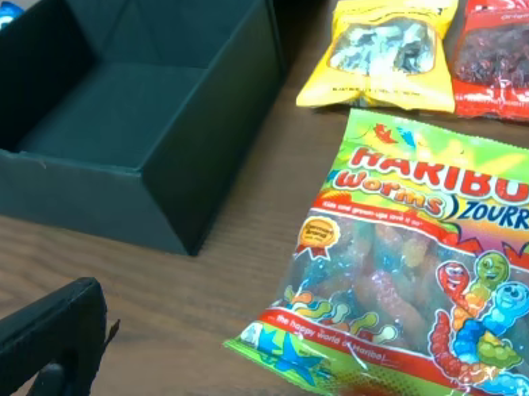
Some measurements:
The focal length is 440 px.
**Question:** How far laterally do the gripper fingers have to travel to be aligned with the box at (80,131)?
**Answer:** left 19.1 cm

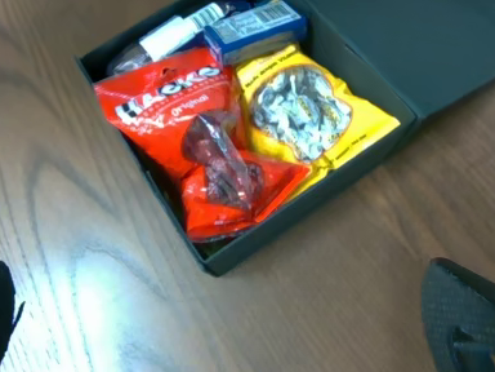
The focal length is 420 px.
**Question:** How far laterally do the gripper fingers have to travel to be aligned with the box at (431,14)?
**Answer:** right 19.8 cm

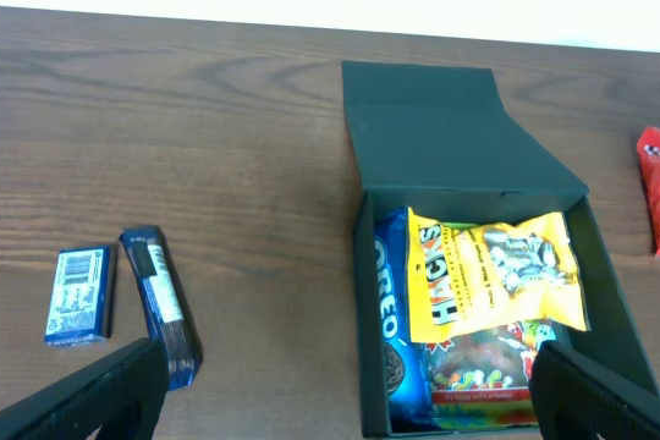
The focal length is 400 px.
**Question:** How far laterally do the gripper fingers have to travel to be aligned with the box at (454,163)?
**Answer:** right 9.9 cm

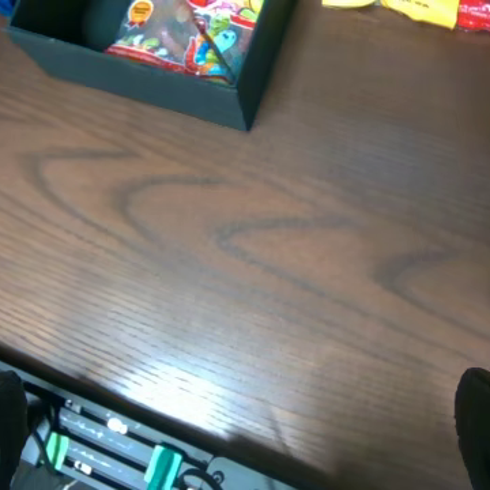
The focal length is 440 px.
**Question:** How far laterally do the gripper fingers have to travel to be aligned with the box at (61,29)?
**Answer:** left 16.0 cm

